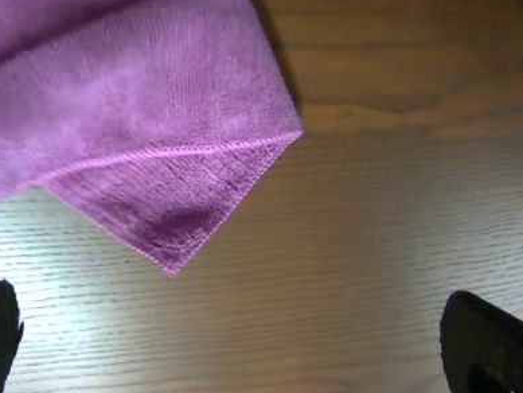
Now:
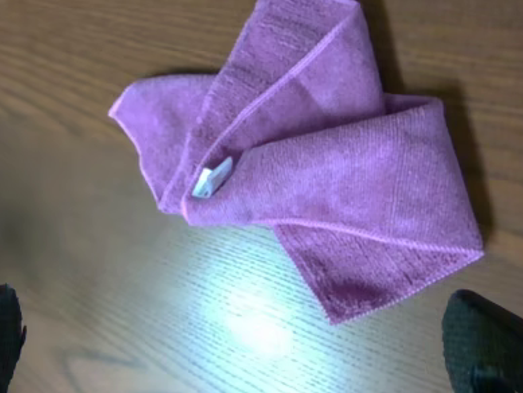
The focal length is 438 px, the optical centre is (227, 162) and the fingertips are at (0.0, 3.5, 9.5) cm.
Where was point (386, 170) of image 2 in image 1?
[200, 60]
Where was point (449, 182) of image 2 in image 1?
[267, 59]
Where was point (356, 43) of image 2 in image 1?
out of view
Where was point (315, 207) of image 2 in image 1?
[109, 137]
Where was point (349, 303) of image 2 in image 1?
[181, 239]
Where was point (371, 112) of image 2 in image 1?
out of view
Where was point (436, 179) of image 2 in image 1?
[255, 59]
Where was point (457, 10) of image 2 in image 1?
out of view
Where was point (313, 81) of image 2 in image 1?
out of view
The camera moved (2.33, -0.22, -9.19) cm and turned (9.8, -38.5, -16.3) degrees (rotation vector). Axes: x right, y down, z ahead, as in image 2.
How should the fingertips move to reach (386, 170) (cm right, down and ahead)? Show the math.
In image 1: (200, 60)
Lens distortion: small
With the camera's turn undone = (200, 60) rotated by (-9.8, 38.5, 16.3) degrees = (553, 169)
Disparity in x = 553 − 386 = 167 px
Pixels from centre = 553 − 227 = 326 px
Depth = (focal length × move right − pixels from centre × move ahead) / disparity = (438 × 2.33 − 326 × (-9.19)) / 167 = (1020.54 − (-2995.94)) / 167 = 4016.48 / 167 = 24.1 cm
Right of the camera = (x − centre x) × depth / focal length = (386 − 227) × 24.1 / 438 = 8.7 cm
Down from the camera = (y − centre y) × depth / focal length = (170 − 162) × 24.1 / 438 = 0.4 cm
Offset = (right, down, depth) − fingertips = (8.7, 0.4, 24.1) − (0.0, 3.5, 9.5) = (8.7, -3.1, 14.6) cm
Between the fingers? no
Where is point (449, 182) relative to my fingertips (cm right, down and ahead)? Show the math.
In image 1: (267, 59)
Lens distortion: small
With the camera's turn undone = (267, 59) rotated by (-9.8, 38.5, 16.3) degrees = (666, 188)
Disparity in x = 666 − 449 = 217 px
Pixels from centre = 666 − 227 = 439 px
Depth = (focal length × move right − pixels from centre × move ahead) / disparity = (438 × 2.33 − 439 × (-9.19)) / 217 = (1020.54 − (-4034.41)) / 217 = 5054.95 / 217 = 23.3 cm
Right of the camera = (x − centre x) × depth / focal length = (449 − 227) × 23.3 / 438 = 11.8 cm
Down from the camera = (y − centre y) × depth / focal length = (182 − 162) × 23.3 / 438 = 1.1 cm
Offset = (right, down, depth) − fingertips = (11.8, 1.1, 23.3) − (0.0, 3.5, 9.5) = (11.8, -2.4, 13.8) cm
Between the fingers? no
